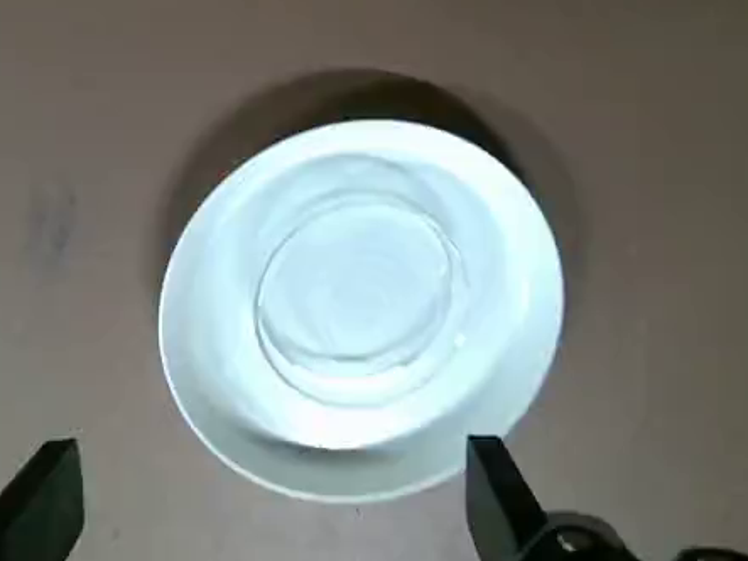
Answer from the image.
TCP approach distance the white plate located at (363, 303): 156 millimetres
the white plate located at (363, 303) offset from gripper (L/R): right 31 millimetres
